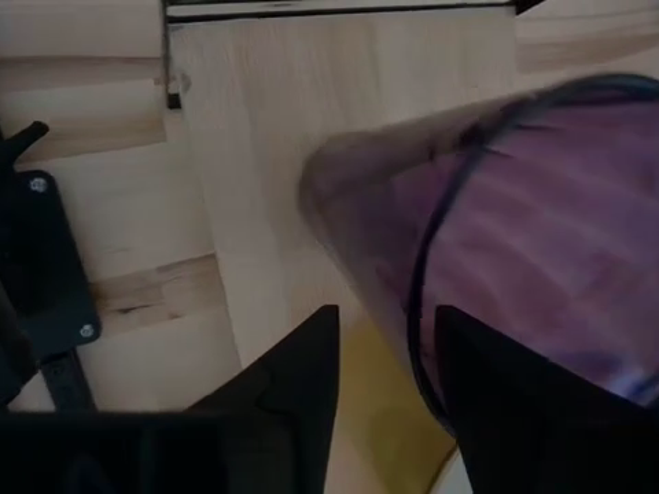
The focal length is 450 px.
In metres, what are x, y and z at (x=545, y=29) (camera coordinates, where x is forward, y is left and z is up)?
(0.431, -0.215, 0.217)

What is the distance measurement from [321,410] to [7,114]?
0.319m

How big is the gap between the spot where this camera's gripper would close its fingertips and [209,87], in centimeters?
15.1

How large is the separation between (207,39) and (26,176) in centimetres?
17.1

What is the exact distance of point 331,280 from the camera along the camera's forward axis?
24.8cm

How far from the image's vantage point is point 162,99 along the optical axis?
32.5 cm

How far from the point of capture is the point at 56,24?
0.294 m

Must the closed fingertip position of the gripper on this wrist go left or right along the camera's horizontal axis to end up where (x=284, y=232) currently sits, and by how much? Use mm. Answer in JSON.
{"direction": "left", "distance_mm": 38}

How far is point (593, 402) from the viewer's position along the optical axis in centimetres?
5.9

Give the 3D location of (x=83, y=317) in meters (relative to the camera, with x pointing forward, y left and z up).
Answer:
(0.319, 0.174, -0.050)

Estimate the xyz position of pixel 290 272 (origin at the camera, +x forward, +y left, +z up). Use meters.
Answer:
(0.238, 0.021, -0.014)

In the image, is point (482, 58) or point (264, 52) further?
point (482, 58)

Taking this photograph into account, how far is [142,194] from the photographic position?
1.095 ft

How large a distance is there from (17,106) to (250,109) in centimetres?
18.7

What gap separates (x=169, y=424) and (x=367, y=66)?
226 mm

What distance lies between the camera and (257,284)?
0.233 m

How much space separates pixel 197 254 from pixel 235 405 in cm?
31.3

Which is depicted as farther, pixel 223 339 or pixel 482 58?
pixel 223 339

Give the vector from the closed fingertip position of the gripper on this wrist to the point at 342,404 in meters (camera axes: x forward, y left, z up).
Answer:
(0.156, 0.007, -0.074)

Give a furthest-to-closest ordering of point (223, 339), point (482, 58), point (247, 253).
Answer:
point (223, 339), point (482, 58), point (247, 253)

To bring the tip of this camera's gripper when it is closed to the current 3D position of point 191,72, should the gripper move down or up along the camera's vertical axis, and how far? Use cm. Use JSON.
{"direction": "up", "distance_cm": 9.8}

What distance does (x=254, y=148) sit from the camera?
21.8 cm

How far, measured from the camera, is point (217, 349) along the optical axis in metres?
0.381

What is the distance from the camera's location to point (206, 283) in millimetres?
365

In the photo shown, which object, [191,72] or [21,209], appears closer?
[191,72]

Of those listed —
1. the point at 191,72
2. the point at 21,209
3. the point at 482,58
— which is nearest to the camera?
the point at 191,72

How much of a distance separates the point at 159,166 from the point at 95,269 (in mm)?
89
